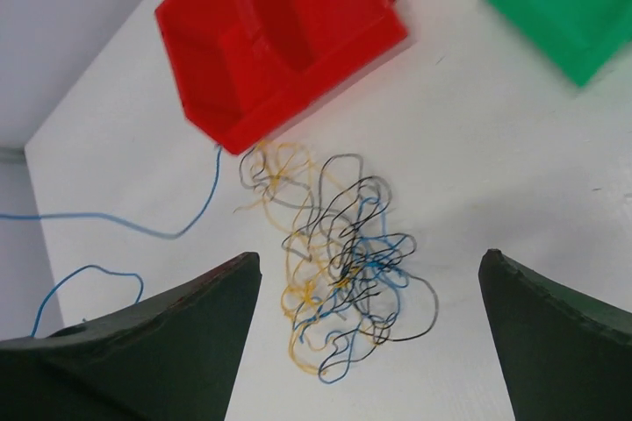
Query: gripper to the green plastic bin located at [595, 17]: go left or go right? Tell me briefly.
Result: Right, no doubt.
Query: Quick check: fingertips to the green plastic bin located at [595, 17], along the approach axis, how far? Tell me briefly.
Result: About 8.4 inches.
